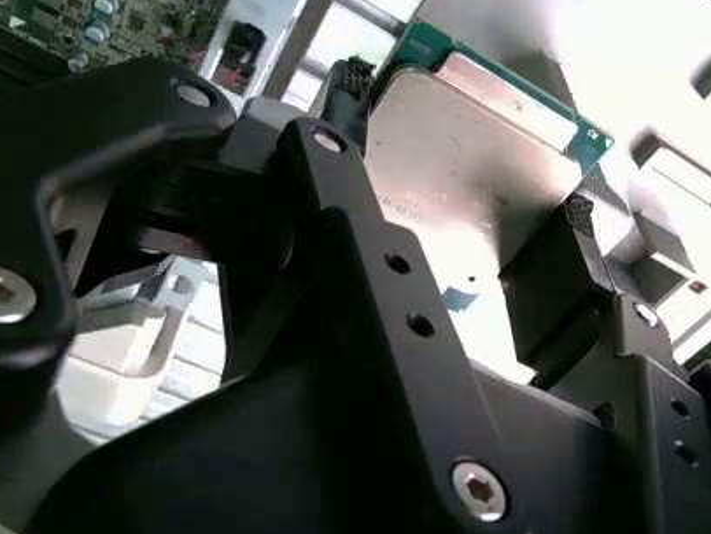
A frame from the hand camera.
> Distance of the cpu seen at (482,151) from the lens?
~14.6 cm.
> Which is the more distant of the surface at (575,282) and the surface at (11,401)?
The surface at (575,282).
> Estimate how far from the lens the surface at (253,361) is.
~10.3 cm.
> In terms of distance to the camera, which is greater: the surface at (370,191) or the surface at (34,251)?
The surface at (370,191).
